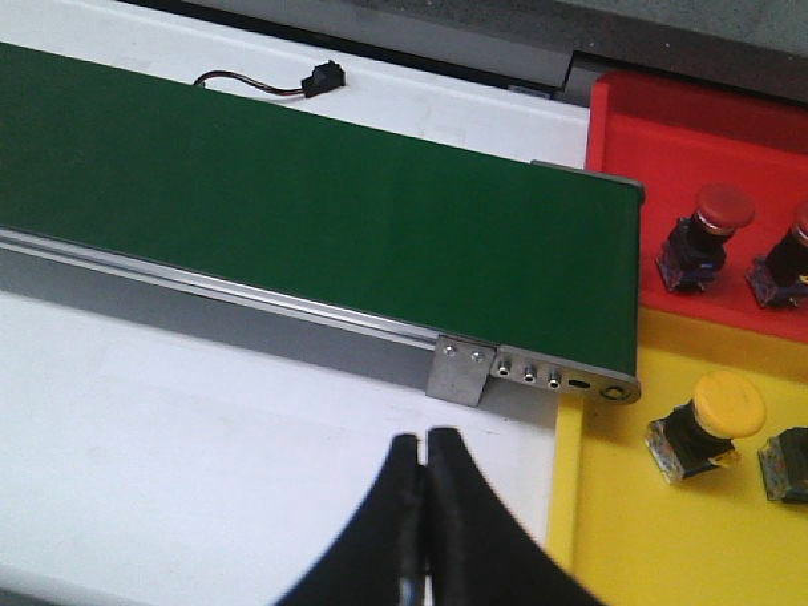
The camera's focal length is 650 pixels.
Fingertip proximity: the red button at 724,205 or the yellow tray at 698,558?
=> The yellow tray.
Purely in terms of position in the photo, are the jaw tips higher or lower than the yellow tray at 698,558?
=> Higher.
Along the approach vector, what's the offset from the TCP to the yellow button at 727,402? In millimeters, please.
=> ~209 mm.
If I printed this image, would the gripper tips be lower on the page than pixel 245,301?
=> Yes.
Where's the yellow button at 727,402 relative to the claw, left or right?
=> Right.
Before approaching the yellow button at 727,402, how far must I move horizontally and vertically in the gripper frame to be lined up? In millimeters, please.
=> Right: 156 mm, down: 99 mm.
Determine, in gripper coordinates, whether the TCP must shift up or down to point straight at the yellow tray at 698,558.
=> Down.
